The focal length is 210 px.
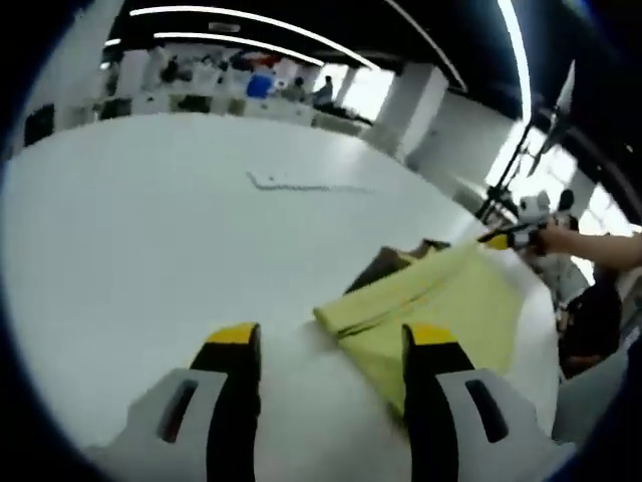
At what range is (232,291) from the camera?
5.82 inches

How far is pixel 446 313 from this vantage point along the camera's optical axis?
0.196m

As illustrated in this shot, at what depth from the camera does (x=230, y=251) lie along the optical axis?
0.178 meters

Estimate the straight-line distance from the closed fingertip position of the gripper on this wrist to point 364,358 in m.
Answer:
0.046

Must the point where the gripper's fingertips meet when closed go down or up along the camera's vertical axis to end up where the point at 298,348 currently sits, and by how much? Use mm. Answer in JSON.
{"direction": "down", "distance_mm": 27}

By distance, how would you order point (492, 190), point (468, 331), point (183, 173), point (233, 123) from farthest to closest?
point (492, 190), point (233, 123), point (183, 173), point (468, 331)

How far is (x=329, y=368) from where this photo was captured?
4.93 inches

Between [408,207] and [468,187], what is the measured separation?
1.899 metres

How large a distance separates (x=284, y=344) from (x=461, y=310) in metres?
0.205

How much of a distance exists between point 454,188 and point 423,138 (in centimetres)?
277.4

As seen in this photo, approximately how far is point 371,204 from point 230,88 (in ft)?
6.968

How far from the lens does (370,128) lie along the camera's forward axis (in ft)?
7.731

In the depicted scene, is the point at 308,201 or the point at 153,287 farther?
the point at 308,201

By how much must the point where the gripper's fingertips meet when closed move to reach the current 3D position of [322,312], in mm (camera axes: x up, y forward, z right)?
(-4, 19, -3)

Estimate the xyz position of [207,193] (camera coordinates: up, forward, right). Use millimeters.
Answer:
(53, 234, -155)

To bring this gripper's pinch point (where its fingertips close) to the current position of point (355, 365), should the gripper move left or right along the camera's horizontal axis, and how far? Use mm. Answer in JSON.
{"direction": "right", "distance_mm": 21}

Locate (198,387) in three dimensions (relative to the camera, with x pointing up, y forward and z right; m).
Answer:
(-0.051, 0.047, -0.044)

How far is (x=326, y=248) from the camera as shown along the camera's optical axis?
230mm

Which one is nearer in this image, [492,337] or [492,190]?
[492,337]

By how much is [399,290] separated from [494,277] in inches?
10.66

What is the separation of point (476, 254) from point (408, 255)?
212 millimetres

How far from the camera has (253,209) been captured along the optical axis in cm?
24.2

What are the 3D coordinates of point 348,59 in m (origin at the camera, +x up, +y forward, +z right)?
(4.850, 4.399, 0.522)

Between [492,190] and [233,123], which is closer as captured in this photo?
[233,123]

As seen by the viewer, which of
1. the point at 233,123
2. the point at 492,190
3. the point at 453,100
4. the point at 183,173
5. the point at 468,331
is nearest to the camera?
the point at 468,331

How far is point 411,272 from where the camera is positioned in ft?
0.711

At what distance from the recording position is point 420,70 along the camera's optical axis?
3.042m
